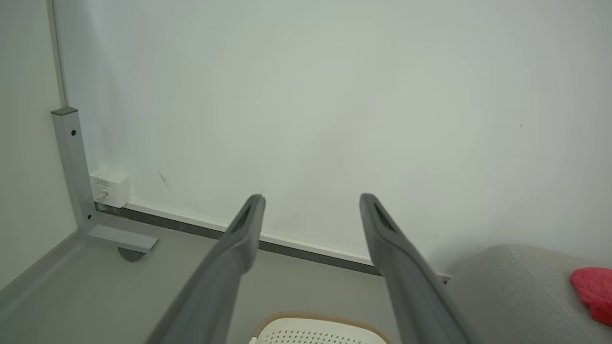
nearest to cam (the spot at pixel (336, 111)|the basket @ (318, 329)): basket @ (318, 329)
